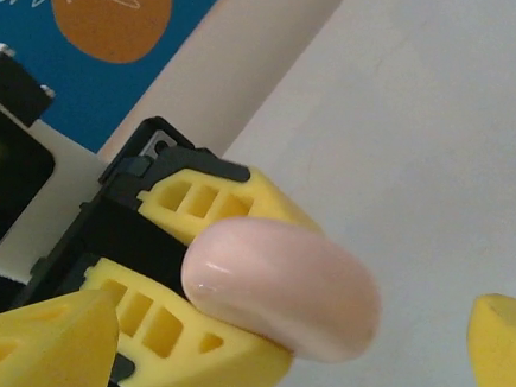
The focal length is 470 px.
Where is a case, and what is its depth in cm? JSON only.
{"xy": [301, 279], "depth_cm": 9.5}
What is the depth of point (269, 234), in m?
0.100
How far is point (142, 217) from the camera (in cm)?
16.2
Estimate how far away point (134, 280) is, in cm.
12.9
